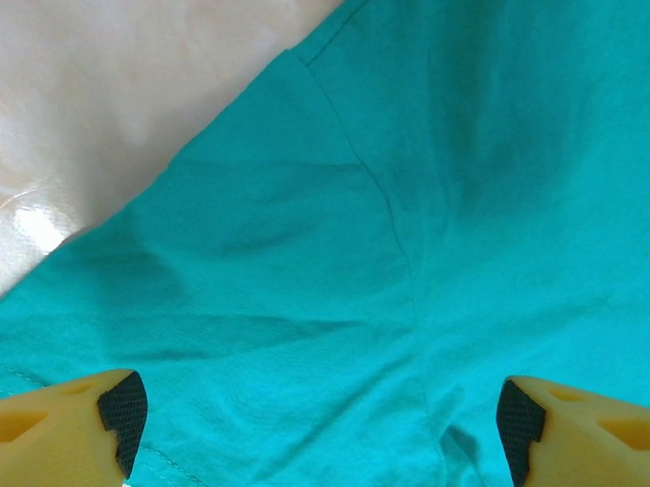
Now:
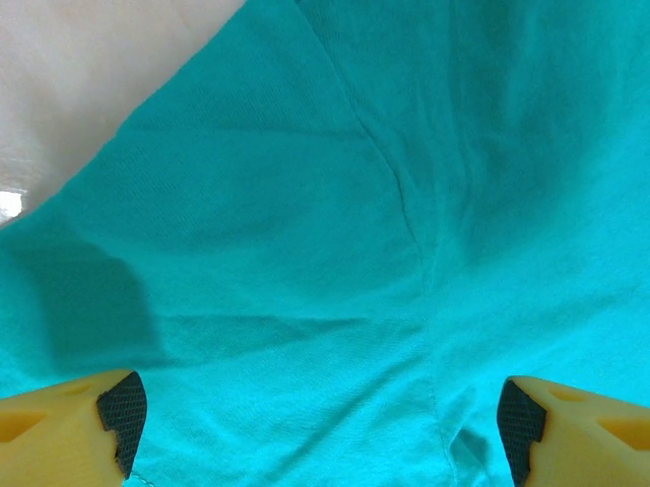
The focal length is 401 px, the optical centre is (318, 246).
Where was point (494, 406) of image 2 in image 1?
[484, 405]
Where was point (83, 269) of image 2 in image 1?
[133, 273]
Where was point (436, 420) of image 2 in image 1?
[426, 414]
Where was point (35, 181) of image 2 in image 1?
[101, 202]
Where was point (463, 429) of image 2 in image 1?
[452, 426]
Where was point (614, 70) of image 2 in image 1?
[568, 114]
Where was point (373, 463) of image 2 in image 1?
[371, 455]
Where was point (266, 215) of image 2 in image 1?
[280, 231]
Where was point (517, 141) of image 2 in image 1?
[489, 171]
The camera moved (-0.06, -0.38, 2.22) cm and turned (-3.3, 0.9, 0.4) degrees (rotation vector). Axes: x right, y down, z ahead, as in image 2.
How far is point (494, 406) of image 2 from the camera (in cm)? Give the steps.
Same point in image 1: (484, 405)
Lens distortion: small
Corrected for the turn = (484, 405) rotated by (3.3, -0.9, -0.4) degrees = (474, 377)
Disparity in y = 377 - 406 = -29 px
Pixels from centre = 377 - 246 = 131 px
Depth = (focal length * move down - pixels from centre * move ahead) / disparity = (401 * (-0.38) - 131 * 2.22) / (-29) = (-152.38 - 290.82) / (-29) = -443.2 / (-29) = 15.3 cm
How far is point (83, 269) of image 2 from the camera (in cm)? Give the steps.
Same point in image 1: (133, 273)
Lens distortion: small
Corrected for the turn = (133, 273) rotated by (3.3, -0.9, -0.4) degrees = (126, 251)
Disparity in x = 126 - 83 = 43 px
Pixels from centre = 126 - 318 = -192 px
Depth = (focal length * move right - pixels from centre * move ahead) / disparity = (401 * (-0.06) - (-192) * 2.22) / 43 = (-24.06 - (-426.24)) / 43 = 402.18 / 43 = 9.4 cm
